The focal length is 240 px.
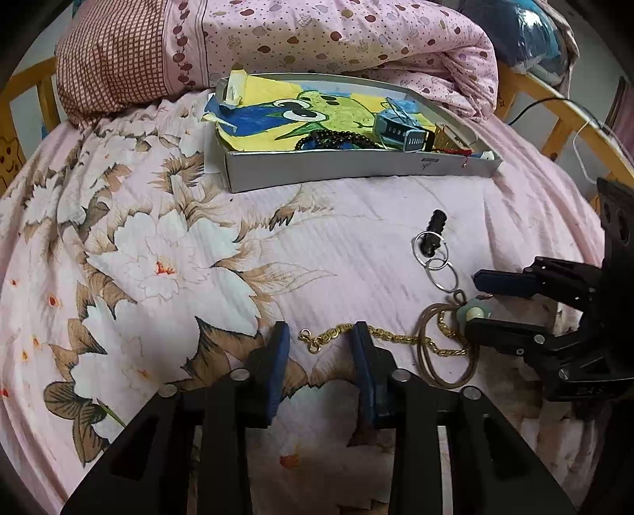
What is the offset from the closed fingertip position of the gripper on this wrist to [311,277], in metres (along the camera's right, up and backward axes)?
(-0.004, 0.029, -0.005)

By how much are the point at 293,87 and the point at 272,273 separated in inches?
12.85

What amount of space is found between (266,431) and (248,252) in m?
0.098

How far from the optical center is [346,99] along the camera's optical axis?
0.318 m

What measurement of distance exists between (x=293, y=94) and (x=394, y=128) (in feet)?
0.631

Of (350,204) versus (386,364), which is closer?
(386,364)

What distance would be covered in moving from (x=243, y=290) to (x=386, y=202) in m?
0.126

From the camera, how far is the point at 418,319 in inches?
5.09

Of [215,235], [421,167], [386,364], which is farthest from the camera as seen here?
[421,167]

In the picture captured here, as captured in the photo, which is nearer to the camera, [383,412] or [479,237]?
[383,412]

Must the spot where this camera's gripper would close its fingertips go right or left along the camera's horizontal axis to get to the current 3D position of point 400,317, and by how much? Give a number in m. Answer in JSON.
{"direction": "right", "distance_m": 0.046}

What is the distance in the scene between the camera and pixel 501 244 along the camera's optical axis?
0.184 m

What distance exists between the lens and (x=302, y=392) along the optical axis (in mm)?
100

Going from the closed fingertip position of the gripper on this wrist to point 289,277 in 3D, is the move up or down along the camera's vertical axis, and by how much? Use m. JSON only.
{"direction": "up", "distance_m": 0.029}

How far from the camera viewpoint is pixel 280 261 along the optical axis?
0.455 feet

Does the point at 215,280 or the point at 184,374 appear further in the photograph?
the point at 215,280

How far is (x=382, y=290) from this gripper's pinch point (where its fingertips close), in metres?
0.043

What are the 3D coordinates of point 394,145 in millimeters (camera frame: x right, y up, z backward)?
(76, 120, -211)

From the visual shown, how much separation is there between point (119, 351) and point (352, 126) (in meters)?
0.312

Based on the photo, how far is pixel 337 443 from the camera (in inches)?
3.41

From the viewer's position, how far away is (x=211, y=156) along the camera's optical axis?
19.1 centimetres

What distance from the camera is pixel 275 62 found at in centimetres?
27.9

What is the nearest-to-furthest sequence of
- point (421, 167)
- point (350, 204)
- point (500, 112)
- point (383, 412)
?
point (383, 412), point (350, 204), point (421, 167), point (500, 112)

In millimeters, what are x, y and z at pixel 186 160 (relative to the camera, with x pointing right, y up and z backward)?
(-119, 96, -180)

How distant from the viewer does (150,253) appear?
128mm

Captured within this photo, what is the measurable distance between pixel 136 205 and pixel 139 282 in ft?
0.239

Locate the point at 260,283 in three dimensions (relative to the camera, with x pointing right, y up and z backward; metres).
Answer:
(-0.031, -0.009, -0.129)
